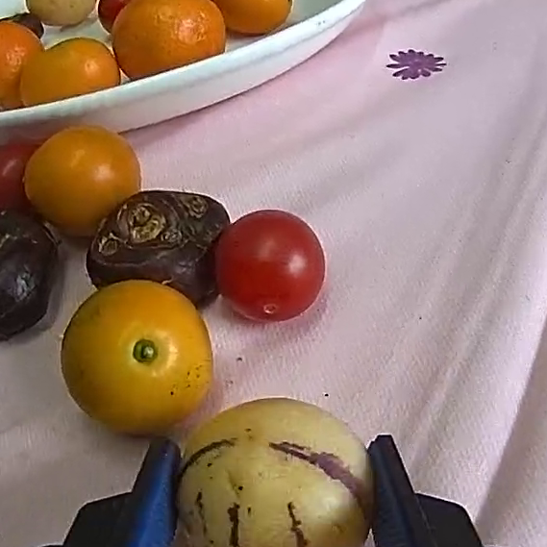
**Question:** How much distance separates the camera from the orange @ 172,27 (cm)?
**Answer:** 20.7 cm

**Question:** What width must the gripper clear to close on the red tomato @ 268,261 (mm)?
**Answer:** 28 mm

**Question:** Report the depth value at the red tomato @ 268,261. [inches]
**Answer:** 5.9 in

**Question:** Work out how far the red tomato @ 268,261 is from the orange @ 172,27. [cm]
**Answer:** 11.8 cm

